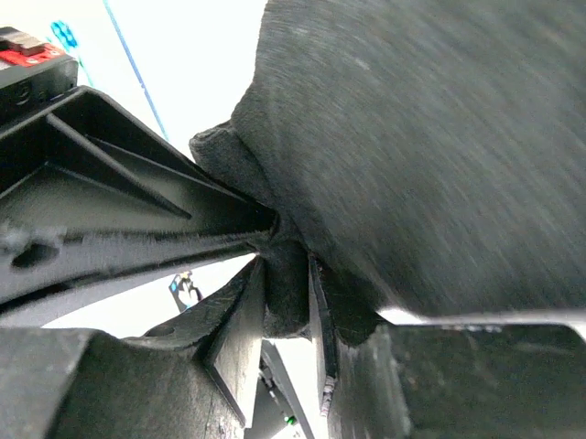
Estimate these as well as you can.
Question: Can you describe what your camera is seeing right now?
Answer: Black gripper parts close around a piece of dark fabric, with a bright white surface and a few small blurry items behind.

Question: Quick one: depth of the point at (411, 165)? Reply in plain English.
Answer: From the viewpoint of this photo, the point at (411, 165) is 8.2 centimetres away.

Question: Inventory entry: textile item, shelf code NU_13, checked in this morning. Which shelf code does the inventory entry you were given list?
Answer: NU_13

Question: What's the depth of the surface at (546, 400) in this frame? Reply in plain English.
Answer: The surface at (546, 400) appears at a camera distance of 3.0 centimetres.

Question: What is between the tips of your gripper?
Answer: Dark fabric

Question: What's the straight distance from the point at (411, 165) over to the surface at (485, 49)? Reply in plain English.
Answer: The direct distance between the point at (411, 165) and the surface at (485, 49) works out to 3.0 centimetres.

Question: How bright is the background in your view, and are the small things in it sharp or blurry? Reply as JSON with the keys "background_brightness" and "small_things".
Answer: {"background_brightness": "very bright", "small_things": "blurry"}

